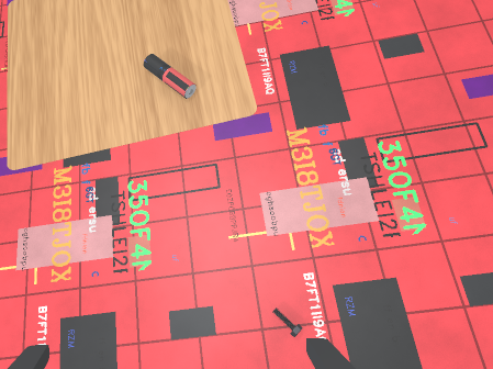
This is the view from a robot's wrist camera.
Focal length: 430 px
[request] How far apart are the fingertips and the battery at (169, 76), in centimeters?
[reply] about 36.9 cm
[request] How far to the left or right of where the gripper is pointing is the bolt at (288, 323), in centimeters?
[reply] right 9.2 cm
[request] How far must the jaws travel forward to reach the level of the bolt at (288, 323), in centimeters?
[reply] about 22.2 cm
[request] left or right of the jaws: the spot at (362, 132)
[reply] right
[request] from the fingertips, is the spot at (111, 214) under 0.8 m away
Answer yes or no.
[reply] yes
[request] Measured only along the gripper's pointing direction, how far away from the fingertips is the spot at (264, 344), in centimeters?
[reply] about 22.4 cm
